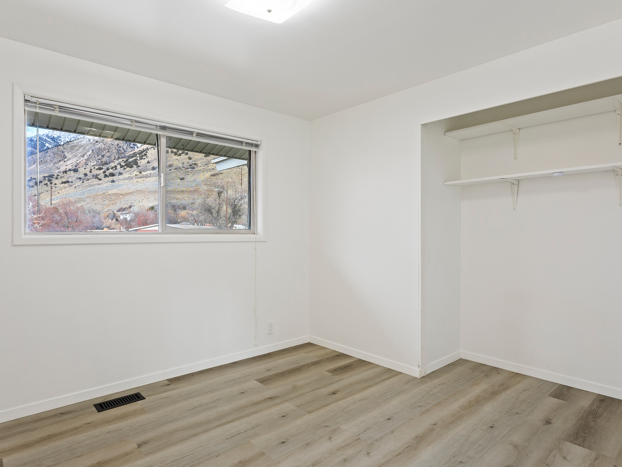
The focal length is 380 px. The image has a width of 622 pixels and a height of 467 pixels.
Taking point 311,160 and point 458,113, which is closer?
point 458,113

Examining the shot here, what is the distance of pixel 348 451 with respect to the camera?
213 cm

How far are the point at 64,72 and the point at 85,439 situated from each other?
245 cm

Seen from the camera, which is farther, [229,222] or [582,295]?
[229,222]

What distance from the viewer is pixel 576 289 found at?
116 inches

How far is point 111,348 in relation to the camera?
286 centimetres

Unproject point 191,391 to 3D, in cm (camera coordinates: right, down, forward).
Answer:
(-92, 122, 290)

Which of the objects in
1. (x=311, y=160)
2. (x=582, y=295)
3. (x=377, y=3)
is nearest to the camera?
(x=377, y=3)

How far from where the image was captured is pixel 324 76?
3035 millimetres

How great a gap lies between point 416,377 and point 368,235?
1326 mm

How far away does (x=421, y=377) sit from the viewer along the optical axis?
3197 millimetres

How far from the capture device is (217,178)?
12.0 feet

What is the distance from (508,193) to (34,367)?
3.92m

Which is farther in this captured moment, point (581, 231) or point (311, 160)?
point (311, 160)

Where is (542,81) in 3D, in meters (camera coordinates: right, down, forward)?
(1.57, -1.03, 2.54)

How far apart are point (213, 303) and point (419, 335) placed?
1.85 meters

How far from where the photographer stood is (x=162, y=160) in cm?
325

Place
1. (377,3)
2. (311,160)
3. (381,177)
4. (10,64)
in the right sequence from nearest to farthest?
(377,3), (10,64), (381,177), (311,160)

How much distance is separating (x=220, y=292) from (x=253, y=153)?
56.7 inches

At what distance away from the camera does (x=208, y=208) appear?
3.57 meters

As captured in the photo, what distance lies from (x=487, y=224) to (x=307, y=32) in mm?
2337

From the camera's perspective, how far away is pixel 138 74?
9.88 feet

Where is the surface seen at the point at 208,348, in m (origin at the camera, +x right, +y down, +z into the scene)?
(-0.93, 1.04, 3.40)
